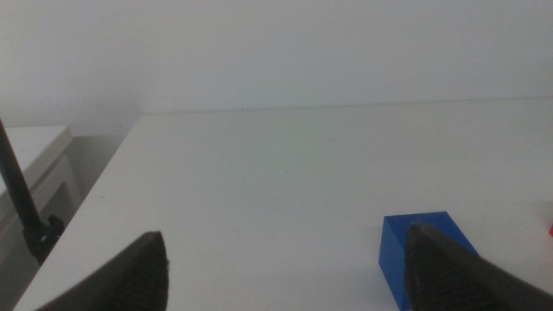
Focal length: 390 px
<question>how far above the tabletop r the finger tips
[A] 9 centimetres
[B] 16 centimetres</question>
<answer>[B]</answer>
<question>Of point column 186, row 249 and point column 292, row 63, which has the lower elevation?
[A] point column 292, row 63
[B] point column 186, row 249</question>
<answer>[B]</answer>
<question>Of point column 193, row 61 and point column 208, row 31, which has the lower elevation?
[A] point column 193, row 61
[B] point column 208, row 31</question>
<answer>[A]</answer>
